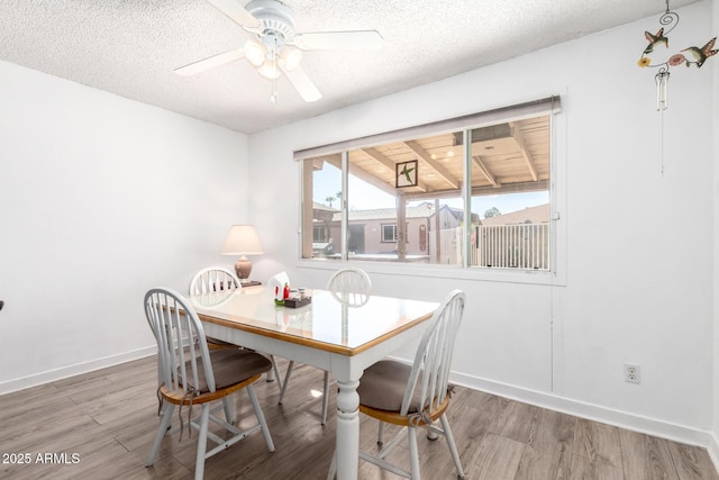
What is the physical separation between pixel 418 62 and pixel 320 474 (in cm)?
264

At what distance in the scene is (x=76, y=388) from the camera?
101 inches

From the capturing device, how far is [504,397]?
2412 mm

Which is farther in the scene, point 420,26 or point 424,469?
point 420,26

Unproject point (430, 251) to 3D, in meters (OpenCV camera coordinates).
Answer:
(0.61, 0.10, 2.91)

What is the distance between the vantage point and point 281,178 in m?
3.93

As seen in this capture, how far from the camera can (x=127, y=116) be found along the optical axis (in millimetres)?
3139

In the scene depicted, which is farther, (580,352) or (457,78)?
(457,78)

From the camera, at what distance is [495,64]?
8.20ft

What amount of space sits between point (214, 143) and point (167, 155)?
58 centimetres

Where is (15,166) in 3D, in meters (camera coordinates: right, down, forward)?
(-2.58, -0.55, 2.54)

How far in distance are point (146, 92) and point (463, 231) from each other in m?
3.01

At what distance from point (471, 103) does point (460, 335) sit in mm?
1794

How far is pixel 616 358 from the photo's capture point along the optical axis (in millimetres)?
2066

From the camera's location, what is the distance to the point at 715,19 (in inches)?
69.5

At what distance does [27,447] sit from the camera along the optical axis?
184 centimetres

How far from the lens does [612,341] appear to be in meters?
2.08

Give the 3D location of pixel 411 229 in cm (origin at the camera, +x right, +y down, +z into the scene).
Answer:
(47, -9, 305)

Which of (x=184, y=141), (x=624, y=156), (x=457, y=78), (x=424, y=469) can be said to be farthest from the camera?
(x=184, y=141)

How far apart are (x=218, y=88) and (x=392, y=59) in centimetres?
154

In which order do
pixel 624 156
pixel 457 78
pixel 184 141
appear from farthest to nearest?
pixel 184 141, pixel 457 78, pixel 624 156

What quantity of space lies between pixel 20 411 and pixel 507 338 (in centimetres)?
330

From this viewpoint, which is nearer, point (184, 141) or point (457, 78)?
point (457, 78)
